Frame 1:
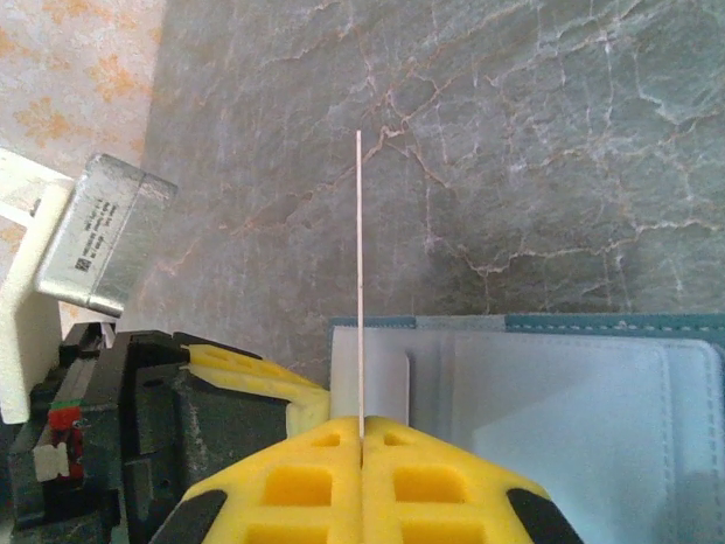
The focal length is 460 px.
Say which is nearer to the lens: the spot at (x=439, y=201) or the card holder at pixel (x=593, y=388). The card holder at pixel (x=593, y=388)
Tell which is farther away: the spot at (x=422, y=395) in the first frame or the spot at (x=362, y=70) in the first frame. The spot at (x=362, y=70) in the first frame
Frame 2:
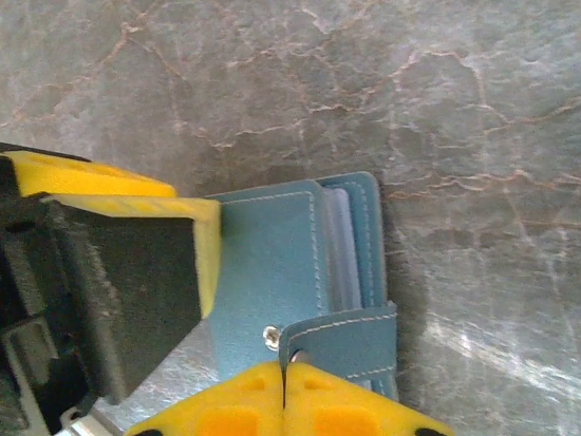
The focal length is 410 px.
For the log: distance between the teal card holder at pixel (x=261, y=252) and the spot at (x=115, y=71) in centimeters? Approximately 12 cm
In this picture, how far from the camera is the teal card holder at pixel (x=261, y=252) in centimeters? Approximately 14 cm
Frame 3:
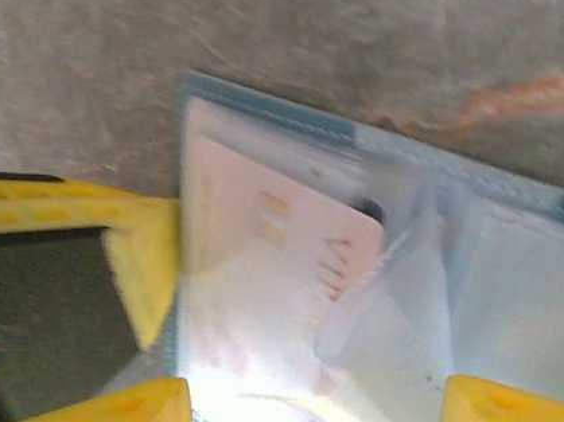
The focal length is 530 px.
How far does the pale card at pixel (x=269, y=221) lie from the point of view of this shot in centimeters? Approximately 12 cm
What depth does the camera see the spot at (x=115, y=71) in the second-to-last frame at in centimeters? Approximately 20 cm
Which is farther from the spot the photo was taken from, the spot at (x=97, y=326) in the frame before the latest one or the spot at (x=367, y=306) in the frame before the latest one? The spot at (x=367, y=306) in the frame before the latest one
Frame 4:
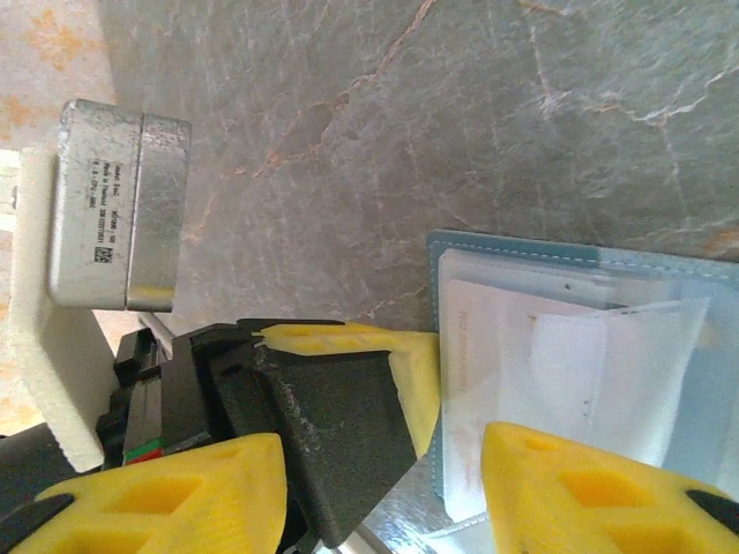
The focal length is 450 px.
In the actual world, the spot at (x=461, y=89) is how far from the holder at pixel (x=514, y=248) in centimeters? Approximately 5 cm
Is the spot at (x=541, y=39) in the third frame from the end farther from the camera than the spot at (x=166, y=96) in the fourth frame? Nope
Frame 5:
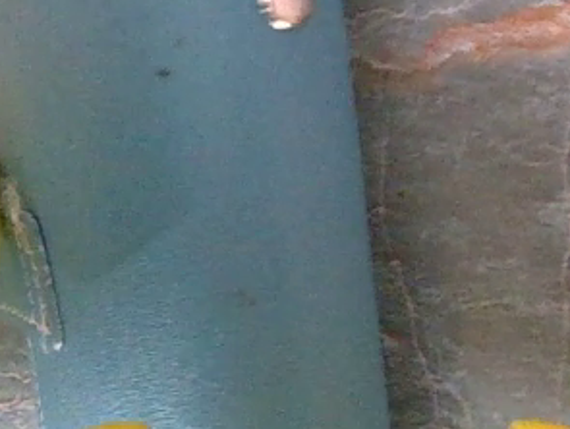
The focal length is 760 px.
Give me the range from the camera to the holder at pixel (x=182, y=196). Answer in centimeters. Approximately 9 cm
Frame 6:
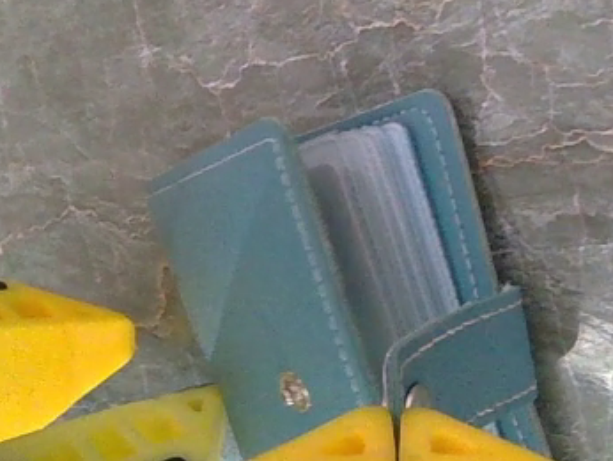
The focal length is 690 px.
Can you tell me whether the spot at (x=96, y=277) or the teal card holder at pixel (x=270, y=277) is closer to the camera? The teal card holder at pixel (x=270, y=277)
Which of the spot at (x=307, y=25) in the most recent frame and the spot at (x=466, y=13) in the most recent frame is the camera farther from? The spot at (x=307, y=25) in the most recent frame
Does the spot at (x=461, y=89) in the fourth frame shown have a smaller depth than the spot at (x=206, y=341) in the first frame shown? Yep
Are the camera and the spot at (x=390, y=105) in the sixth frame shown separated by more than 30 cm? Nope
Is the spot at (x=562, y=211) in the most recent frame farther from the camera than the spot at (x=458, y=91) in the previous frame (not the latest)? Yep
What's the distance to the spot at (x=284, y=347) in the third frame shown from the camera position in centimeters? Approximately 13 cm
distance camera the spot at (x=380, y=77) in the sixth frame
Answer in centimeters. Approximately 15 cm
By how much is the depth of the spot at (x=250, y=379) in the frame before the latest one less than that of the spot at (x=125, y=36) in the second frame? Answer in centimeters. 9 cm
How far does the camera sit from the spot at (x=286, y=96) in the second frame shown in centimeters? Approximately 15 cm
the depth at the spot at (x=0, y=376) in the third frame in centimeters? Approximately 12 cm
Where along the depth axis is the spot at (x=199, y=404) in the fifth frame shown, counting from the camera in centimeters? Approximately 10 cm
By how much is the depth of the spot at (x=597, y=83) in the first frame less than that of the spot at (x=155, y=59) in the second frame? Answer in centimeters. 6 cm
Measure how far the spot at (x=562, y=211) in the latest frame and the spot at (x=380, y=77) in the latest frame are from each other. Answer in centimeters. Approximately 5 cm
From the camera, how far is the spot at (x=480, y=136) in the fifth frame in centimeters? Approximately 10 cm
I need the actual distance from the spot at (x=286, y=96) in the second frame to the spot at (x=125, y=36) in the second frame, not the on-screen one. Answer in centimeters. Approximately 9 cm
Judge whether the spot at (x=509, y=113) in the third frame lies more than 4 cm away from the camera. Yep
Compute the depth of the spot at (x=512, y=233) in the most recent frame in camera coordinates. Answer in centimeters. Approximately 14 cm
